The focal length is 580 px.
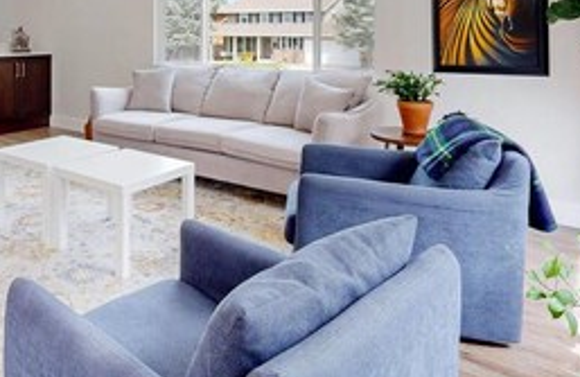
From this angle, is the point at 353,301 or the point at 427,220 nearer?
the point at 353,301

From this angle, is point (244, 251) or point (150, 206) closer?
point (244, 251)

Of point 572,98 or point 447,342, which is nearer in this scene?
point 447,342

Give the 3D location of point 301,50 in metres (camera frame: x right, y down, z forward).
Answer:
(0.07, -1.19, 4.94)

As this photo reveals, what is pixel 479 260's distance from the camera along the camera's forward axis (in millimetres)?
2409

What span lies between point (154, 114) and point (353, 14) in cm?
186

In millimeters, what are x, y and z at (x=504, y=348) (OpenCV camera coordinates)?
(767, 573, 2543)

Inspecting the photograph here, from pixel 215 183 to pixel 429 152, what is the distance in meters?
2.32

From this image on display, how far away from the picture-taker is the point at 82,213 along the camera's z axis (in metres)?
3.66

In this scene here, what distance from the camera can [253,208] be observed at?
13.2 ft

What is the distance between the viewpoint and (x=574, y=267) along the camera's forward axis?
3370mm

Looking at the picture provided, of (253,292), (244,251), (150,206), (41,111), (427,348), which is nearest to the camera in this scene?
(253,292)

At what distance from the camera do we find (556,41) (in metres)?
3.91

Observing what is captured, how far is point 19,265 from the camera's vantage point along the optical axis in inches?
112

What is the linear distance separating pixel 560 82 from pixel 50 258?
10.7 feet

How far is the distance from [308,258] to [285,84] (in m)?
3.52

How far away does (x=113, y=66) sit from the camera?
5960mm

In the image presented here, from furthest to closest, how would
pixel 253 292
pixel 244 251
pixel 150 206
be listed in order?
pixel 150 206
pixel 244 251
pixel 253 292

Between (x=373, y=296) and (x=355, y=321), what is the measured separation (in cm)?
12

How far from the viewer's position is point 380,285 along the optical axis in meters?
1.30

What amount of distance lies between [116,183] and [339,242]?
1.78 m

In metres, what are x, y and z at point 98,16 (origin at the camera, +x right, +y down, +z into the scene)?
(-2.14, -1.90, 5.97)

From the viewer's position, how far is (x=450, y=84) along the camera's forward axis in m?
4.29
